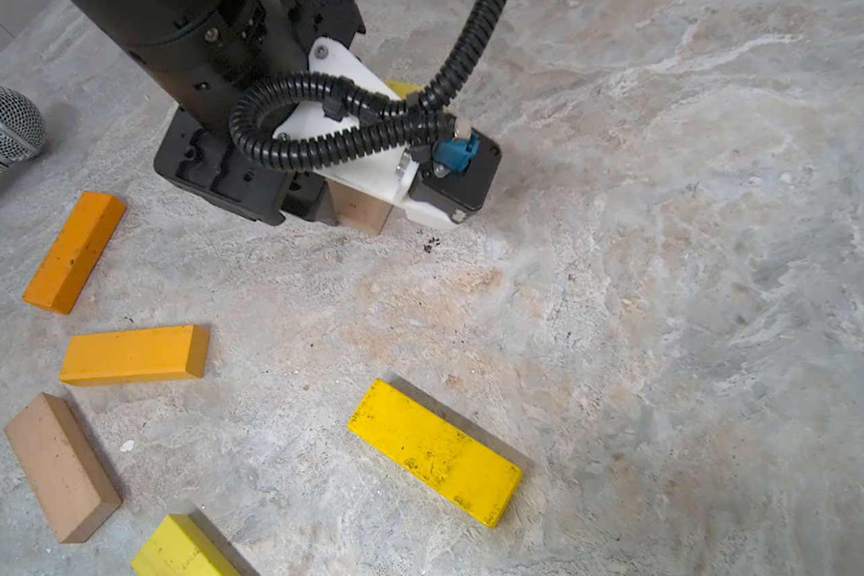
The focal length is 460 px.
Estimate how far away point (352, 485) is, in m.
0.25
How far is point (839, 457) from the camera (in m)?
0.21
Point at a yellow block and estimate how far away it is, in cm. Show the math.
Location: (456, 466)
Endpoints: (361, 405), (509, 501)
Span in pixels = sqrt((509 - 361)**2 + (501 - 405)**2) = 176 px
Physical span ~ 9.1 cm
Distance from the camera = focal length * physical span / span in pixels = 460 * 9.1 / 176 = 23.8 cm
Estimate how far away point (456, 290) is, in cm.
27.8
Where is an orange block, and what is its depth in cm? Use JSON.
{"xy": [66, 267], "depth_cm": 32.7}
